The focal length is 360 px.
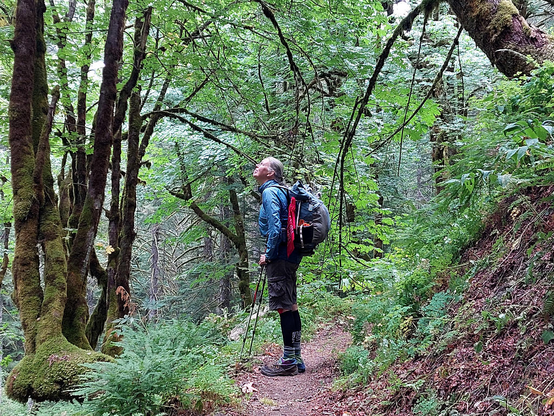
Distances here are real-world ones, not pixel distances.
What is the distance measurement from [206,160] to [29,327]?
22.1 ft

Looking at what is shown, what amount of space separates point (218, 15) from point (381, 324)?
5.42 metres

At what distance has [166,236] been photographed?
644 inches

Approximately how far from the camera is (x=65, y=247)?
5.77 meters

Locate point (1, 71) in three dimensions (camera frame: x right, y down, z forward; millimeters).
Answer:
(-6403, -3179, 8422)

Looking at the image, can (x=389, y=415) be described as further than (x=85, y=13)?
No

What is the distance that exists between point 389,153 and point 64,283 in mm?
7670

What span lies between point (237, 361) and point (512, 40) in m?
5.03

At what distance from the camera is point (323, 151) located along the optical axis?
727 centimetres

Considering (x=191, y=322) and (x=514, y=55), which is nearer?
(x=514, y=55)

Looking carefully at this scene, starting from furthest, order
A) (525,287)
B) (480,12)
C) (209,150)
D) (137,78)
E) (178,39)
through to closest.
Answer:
(209,150) > (178,39) > (137,78) > (480,12) > (525,287)

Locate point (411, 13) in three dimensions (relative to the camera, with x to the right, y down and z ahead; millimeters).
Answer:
(1065, -1535, 2855)

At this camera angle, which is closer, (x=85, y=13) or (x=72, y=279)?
(x=72, y=279)

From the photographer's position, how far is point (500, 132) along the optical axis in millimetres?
3383

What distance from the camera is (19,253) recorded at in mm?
4676

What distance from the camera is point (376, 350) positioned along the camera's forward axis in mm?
4113

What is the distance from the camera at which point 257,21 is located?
22.9 ft

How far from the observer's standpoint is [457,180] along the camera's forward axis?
2.31 m

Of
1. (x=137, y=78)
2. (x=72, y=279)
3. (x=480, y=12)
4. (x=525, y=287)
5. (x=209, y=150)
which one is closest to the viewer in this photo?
(x=525, y=287)

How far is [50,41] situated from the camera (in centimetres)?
739

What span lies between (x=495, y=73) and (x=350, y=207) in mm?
6450

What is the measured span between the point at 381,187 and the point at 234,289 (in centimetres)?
727

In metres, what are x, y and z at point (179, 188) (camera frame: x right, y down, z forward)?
(-3.16, -0.62, 11.76)
